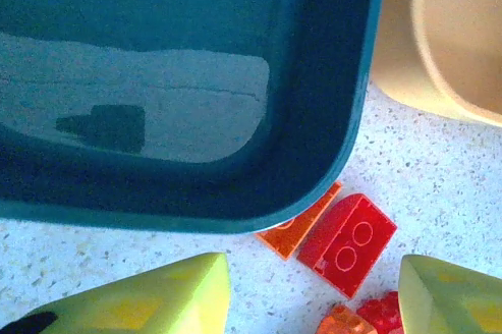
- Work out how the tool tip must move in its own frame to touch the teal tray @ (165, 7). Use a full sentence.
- Along the gripper's own axes, the teal tray is offset from the fingertips by 0.071 metres to the left, 0.039 metres up and 0.124 metres forward.
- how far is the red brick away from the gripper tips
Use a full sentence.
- From the fingertips, the distance to the red brick comes to 0.125 metres.
